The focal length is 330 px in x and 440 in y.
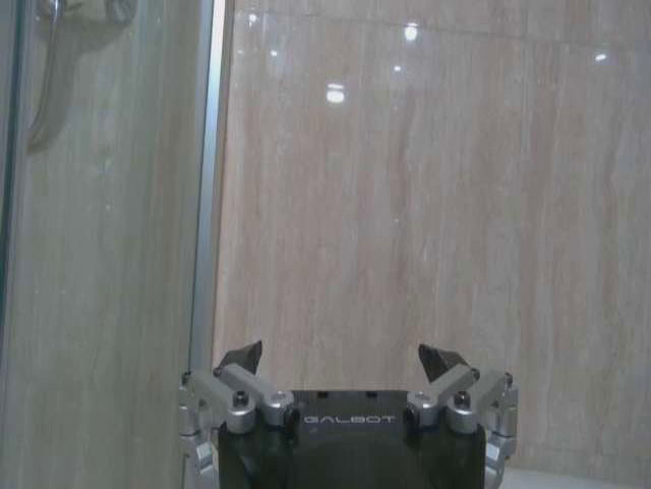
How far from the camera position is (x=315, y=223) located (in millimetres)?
649

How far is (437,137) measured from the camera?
64.5cm

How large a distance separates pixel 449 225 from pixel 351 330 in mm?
244

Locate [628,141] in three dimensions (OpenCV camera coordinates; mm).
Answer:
(585, -158, 635)

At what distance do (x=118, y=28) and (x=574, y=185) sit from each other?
915 mm

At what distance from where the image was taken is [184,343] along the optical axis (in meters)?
0.614

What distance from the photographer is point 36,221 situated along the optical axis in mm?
630

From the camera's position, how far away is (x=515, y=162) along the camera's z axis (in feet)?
2.089

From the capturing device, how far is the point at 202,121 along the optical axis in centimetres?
63.4

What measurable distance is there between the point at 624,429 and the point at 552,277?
10.16 inches

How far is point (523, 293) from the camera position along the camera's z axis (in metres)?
0.632

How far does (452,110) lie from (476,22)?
0.495 feet

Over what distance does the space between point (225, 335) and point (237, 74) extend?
397 millimetres

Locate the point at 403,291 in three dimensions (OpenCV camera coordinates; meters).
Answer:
(0.144, 0.062, 0.638)

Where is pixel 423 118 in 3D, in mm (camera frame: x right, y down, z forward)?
(187, -193, 649)

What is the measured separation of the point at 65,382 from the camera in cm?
60.1

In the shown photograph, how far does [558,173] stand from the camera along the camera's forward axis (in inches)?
24.95

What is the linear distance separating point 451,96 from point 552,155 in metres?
0.215
